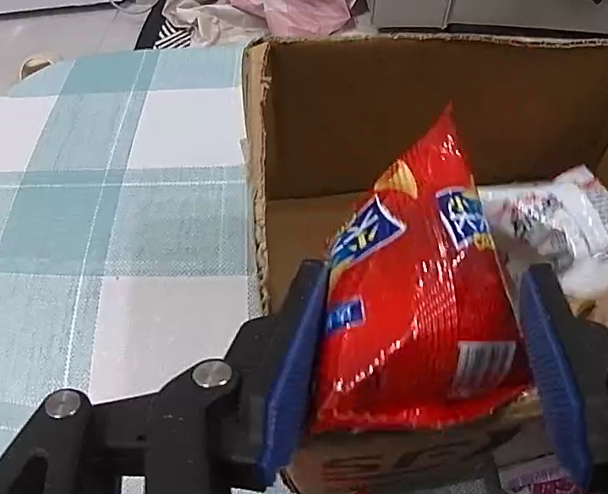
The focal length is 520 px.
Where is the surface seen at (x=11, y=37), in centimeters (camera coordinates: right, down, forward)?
(-113.8, -68.0, 161.0)

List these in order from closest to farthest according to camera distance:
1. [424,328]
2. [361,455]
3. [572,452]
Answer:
1. [572,452]
2. [424,328]
3. [361,455]

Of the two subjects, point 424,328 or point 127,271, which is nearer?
point 424,328

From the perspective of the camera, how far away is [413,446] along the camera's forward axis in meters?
0.154

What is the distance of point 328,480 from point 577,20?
1775mm

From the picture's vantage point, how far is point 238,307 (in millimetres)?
318

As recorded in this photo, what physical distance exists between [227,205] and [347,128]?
11.2cm

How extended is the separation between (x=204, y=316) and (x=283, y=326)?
227mm

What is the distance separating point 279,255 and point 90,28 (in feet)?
5.582

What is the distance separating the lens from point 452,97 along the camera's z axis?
28.4 cm

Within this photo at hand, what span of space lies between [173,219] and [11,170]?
16.5 centimetres

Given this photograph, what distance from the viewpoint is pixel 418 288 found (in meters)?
0.108

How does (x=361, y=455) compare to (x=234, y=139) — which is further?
(x=234, y=139)

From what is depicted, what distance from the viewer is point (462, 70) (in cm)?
27.0

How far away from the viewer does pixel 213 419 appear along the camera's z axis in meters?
0.078

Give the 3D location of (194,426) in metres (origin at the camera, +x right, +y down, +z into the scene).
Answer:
(-0.017, 0.027, 0.074)

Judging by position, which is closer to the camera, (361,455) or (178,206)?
(361,455)

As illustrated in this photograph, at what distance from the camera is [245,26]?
4.962ft

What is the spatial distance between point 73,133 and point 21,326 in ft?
0.596

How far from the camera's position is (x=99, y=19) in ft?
5.522

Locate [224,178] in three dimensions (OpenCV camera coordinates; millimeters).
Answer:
(-60, -49, 383)

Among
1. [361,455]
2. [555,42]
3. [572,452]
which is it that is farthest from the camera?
[555,42]

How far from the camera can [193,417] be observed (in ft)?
0.250
